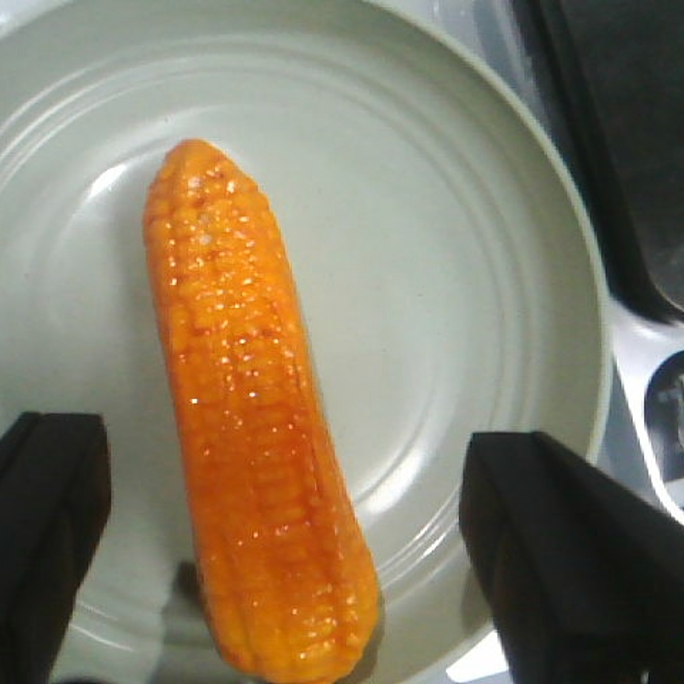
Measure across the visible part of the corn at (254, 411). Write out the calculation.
True size: about 3.3 cm
Endpoints: (179, 424), (318, 401)
Size in pixels = sqrt((318 - 179)^2 + (424 - 401)^2) = 141 px
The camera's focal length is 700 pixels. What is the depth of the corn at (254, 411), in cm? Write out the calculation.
Depth = focal length * true size / size in pixels = 700 * 3.3 / 141 = 16.4 cm
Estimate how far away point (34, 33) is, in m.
0.187
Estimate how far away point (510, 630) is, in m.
0.086
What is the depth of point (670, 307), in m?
0.184
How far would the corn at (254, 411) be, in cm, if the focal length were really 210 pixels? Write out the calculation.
Depth = focal length * true size / size in pixels = 210 * 3.3 / 141 = 4.9 cm
